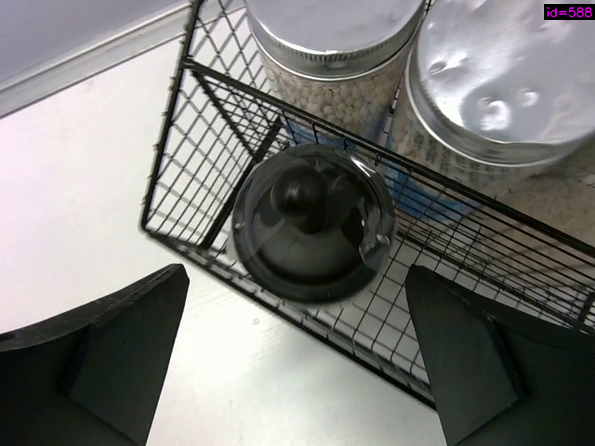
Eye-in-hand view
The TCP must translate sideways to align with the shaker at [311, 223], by 0.6 cm right.
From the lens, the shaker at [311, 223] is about 11.7 cm away.
